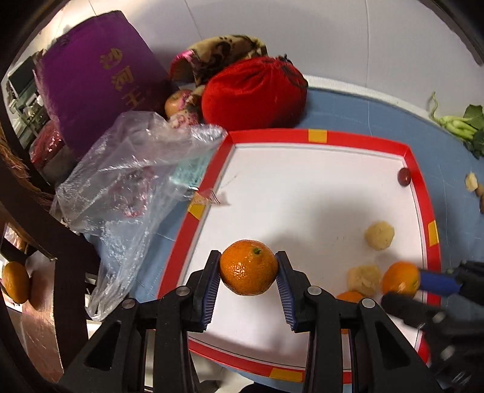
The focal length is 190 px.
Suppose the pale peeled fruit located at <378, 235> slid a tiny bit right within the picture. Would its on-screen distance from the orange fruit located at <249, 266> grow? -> yes
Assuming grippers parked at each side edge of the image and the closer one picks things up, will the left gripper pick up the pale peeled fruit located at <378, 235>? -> no
